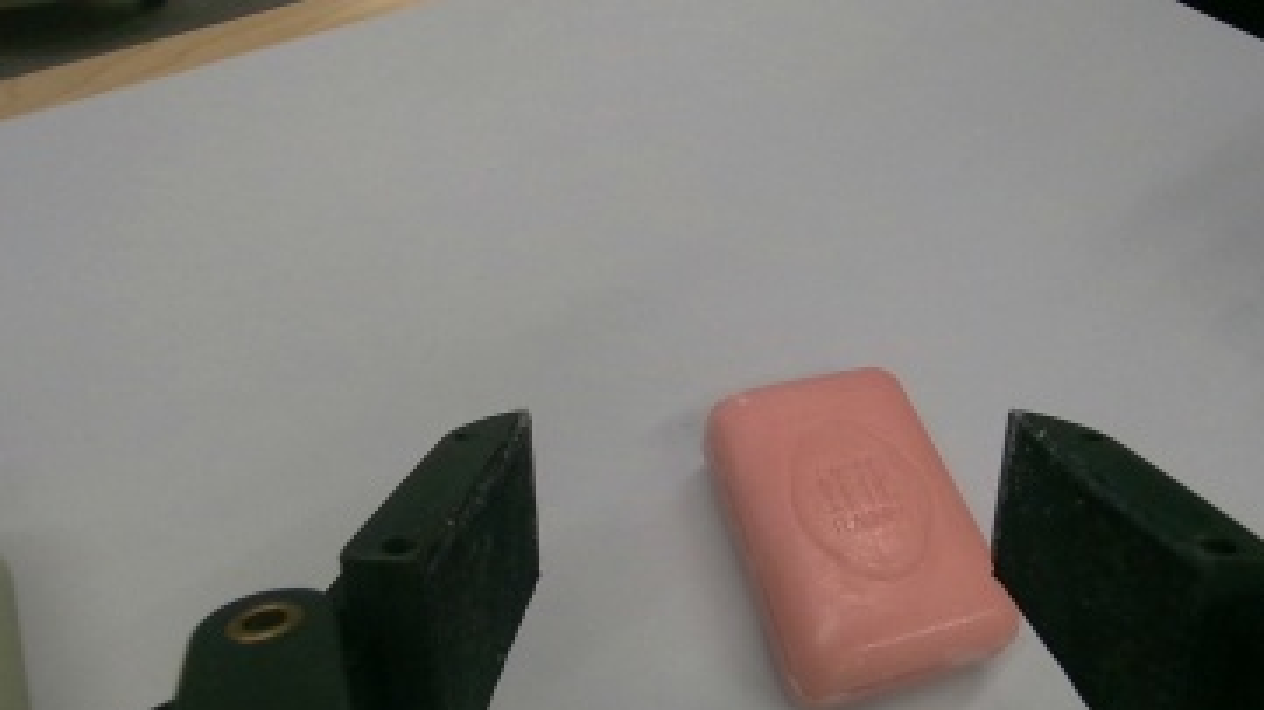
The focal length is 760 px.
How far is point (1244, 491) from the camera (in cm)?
21.5
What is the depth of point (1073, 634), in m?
0.085
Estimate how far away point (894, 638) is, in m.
0.158
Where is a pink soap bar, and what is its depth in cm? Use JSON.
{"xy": [891, 610], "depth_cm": 16.0}
